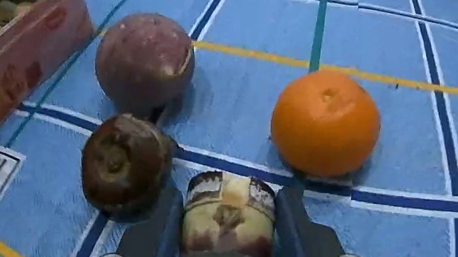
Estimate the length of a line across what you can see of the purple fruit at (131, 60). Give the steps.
Real span ≈ 4.9 cm
Edge pixels: (96, 51), (192, 77)
Apparent span = √((192 − 96)² + (77 − 51)²) = 99 px
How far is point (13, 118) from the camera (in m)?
0.187
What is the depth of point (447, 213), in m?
0.125
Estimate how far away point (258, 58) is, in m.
0.206
